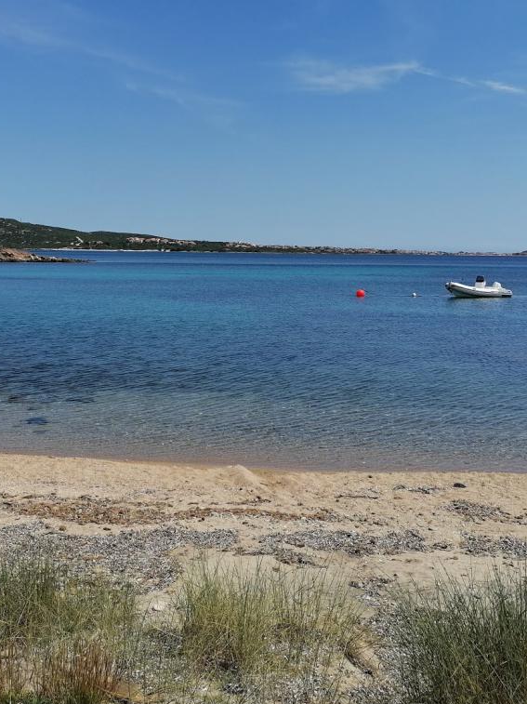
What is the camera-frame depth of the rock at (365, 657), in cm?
572.3
